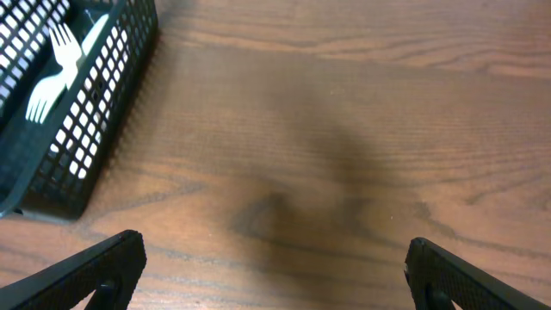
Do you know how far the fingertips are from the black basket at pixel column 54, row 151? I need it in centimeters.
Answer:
19.5 centimeters.
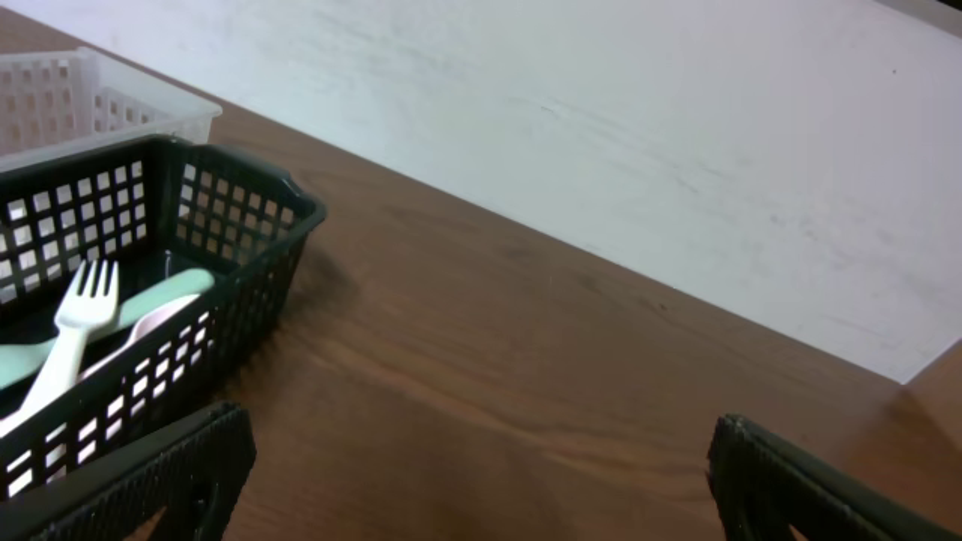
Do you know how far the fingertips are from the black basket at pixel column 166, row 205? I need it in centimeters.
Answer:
32.6 centimeters.
